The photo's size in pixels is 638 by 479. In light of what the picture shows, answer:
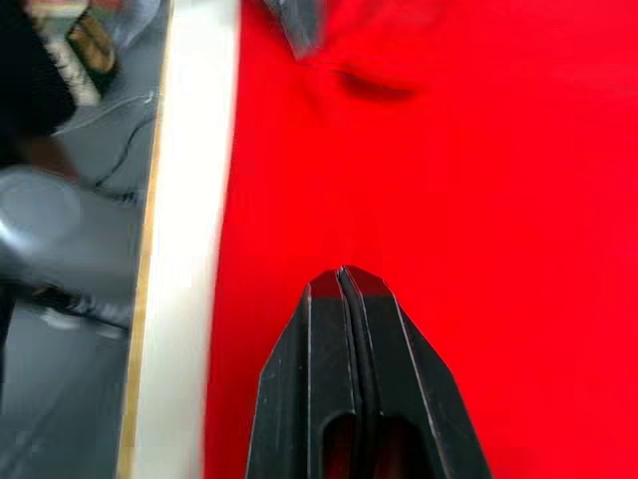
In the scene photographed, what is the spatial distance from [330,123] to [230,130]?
44mm

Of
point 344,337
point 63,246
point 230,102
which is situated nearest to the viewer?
point 344,337

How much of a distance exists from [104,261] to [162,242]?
0.877 ft

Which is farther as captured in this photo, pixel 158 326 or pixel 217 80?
pixel 217 80

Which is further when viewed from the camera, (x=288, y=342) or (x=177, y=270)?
(x=177, y=270)

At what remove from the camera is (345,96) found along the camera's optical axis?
0.591ft

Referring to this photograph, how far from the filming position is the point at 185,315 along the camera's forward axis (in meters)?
0.129

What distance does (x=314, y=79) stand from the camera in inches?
7.33

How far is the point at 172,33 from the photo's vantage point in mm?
216

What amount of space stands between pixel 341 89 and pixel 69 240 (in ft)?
0.935

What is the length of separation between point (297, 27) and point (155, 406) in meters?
0.177

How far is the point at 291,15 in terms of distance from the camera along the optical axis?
19.4cm

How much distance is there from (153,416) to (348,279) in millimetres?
76

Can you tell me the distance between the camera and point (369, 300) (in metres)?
0.072

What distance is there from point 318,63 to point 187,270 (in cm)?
12.0

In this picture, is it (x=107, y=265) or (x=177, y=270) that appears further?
(x=107, y=265)

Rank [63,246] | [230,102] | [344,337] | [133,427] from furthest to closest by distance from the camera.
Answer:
1. [63,246]
2. [230,102]
3. [133,427]
4. [344,337]

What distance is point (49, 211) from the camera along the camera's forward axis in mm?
329

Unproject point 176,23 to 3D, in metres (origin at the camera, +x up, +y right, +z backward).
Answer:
(0.123, -0.080, -0.221)

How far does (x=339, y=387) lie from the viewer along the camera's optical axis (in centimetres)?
5.8

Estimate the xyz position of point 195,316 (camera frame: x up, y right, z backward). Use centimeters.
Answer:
(-2.6, -4.0, -12.8)

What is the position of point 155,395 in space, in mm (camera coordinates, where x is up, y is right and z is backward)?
(-47, -49, -116)

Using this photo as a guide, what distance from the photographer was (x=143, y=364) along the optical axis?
121 millimetres
